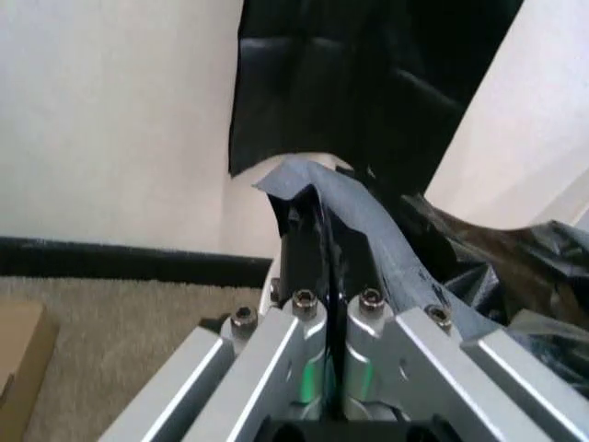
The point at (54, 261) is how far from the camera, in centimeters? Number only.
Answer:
41.6
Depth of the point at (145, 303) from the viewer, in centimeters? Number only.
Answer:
45.1
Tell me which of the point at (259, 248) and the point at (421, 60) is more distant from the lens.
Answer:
point at (259, 248)
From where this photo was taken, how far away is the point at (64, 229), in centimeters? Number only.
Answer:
40.3
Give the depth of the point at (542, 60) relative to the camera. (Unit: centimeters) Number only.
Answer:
42.7
